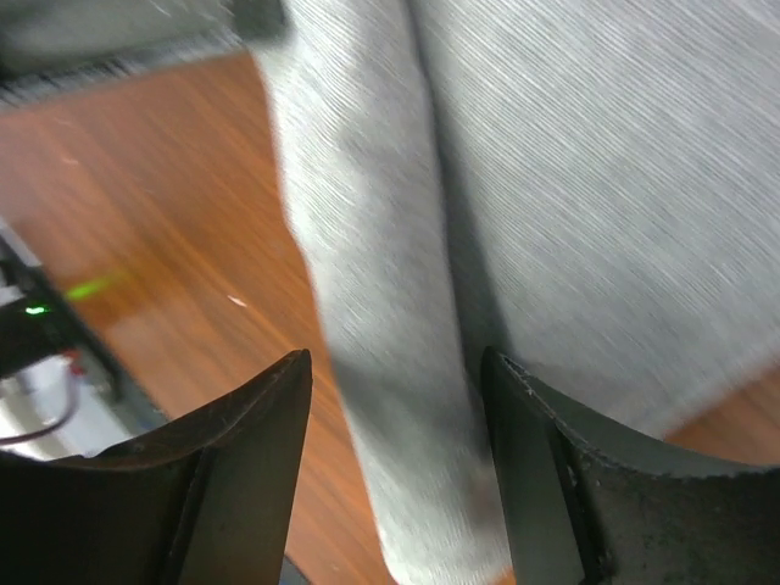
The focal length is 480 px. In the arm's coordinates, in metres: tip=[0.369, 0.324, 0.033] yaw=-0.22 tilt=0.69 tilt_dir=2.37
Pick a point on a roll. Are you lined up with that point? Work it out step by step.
Roll: pixel (402, 366)
Going straight down, the gripper lands at: (395, 357)
Gap right in the image ≈ 0.013 m
Gap up in the image ≈ 0.012 m
Image right, in the arm's axes = (cos(yaw), sin(yaw)) = (cos(-0.22), sin(-0.22)) = (0.976, -0.218)
Image up, in the arm's axes = (-sin(yaw), cos(yaw)) = (0.218, 0.976)
Move = gap right × image right + gap up × image up = 0.013 × (0.976, -0.218) + 0.012 × (0.218, 0.976) = (0.015, 0.009) m
Goal = tip + move = (0.369, 0.324) + (0.015, 0.009) = (0.384, 0.333) m
Length of the move = √(0.015² + 0.009²) = 0.017 m
Lined up (within 0.02 m)? 0.017 < 0.02, so yes
